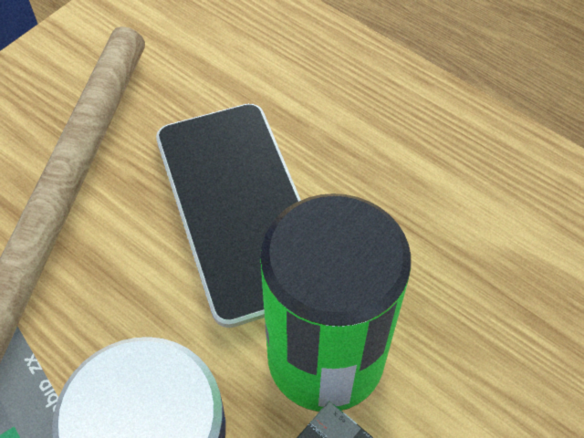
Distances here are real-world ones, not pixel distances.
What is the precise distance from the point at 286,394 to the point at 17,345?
15.8cm

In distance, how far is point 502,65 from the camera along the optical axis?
181.2cm

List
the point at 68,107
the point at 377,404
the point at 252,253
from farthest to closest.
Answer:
the point at 68,107 → the point at 252,253 → the point at 377,404

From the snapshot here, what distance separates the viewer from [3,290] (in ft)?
1.415

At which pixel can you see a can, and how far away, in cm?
[332,297], 32.2 cm

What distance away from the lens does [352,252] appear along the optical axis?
1.094ft

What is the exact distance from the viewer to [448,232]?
1.580ft

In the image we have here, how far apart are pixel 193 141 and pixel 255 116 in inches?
1.79

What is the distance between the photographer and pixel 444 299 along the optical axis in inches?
17.98

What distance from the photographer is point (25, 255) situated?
17.50 inches

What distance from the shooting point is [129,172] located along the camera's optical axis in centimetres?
50.6

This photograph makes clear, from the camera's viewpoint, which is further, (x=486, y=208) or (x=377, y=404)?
(x=486, y=208)

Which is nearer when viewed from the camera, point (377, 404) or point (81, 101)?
point (377, 404)

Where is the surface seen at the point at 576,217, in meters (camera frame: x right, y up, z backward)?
(0.180, 0.001, -0.487)

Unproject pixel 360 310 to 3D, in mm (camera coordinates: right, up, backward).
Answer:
(29, -38, -319)

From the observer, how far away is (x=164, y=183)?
50.1 centimetres

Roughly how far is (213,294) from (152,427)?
0.094 metres

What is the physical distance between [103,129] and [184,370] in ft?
0.619
